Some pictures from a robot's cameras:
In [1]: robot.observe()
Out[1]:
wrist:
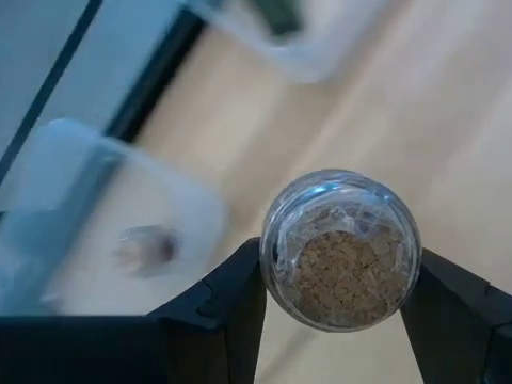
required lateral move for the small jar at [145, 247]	Left
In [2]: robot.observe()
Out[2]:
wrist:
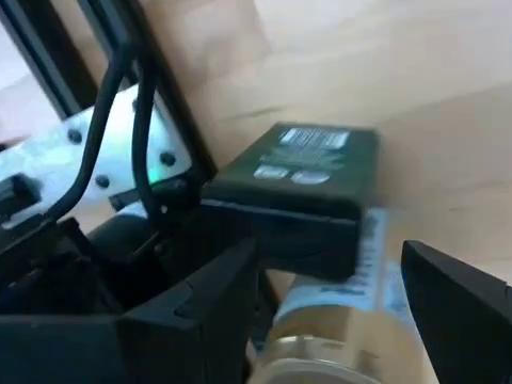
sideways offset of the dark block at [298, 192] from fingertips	Left 0.7 cm
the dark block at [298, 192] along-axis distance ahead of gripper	1.1 cm
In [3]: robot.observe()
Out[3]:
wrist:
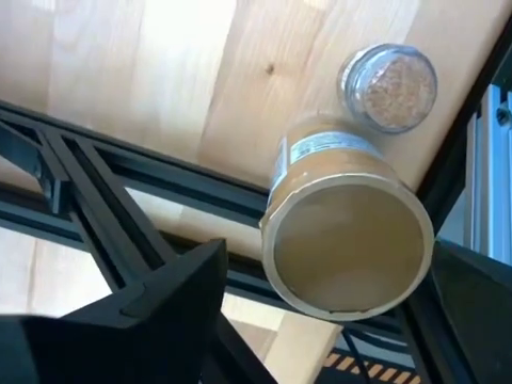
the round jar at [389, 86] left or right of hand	Right
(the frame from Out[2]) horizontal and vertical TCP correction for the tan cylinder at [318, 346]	Left 0.2 cm, down 2.1 cm
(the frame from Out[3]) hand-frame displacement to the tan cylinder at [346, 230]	Right 0.9 cm, up 0.4 cm, forward 0.9 cm
